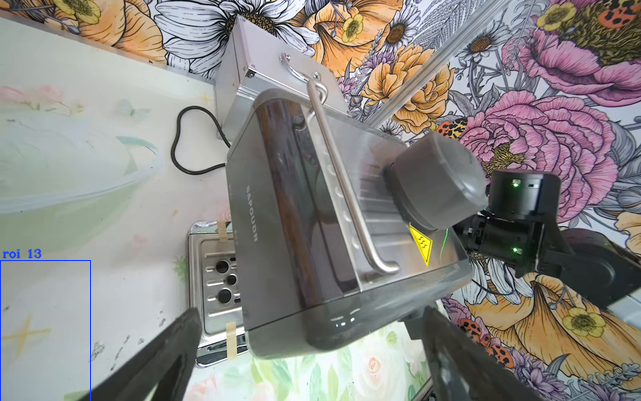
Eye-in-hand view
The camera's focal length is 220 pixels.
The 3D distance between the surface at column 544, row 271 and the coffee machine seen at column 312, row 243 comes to 350mm.
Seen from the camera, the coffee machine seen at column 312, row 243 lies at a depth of 124mm.
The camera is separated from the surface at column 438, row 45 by 722mm.
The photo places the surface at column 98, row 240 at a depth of 275mm.
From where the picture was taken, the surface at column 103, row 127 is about 343mm away.
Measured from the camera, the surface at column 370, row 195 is 175mm away.
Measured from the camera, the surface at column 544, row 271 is 290mm away.
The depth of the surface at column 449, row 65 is 727mm.
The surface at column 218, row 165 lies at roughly 422mm from the camera.
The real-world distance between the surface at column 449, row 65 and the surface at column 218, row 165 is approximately 770mm.
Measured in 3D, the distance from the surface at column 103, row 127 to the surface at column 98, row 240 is 173mm.
